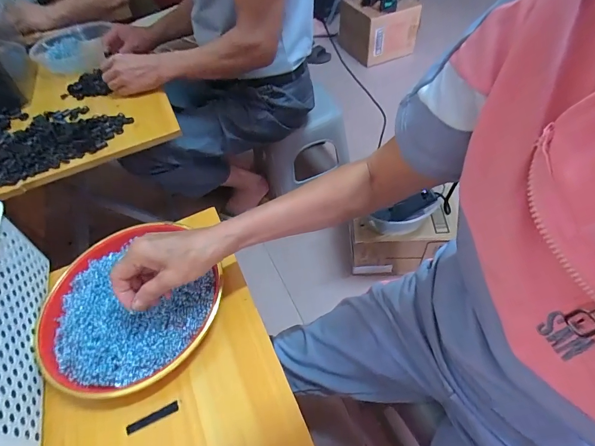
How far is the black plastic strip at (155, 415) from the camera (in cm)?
33.9
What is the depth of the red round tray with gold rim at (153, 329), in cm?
40.3
